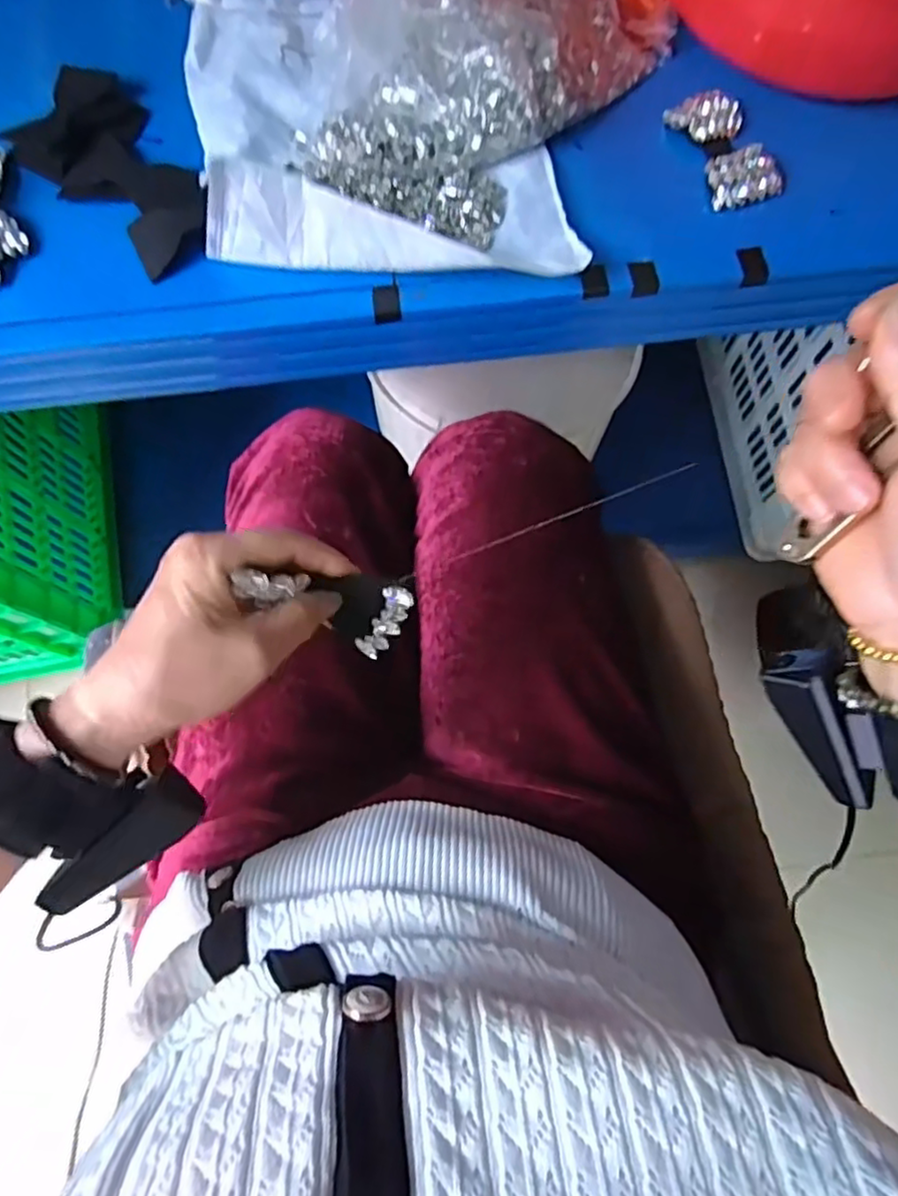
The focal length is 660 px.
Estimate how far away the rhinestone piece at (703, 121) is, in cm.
44.1
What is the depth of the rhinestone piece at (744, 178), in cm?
42.6
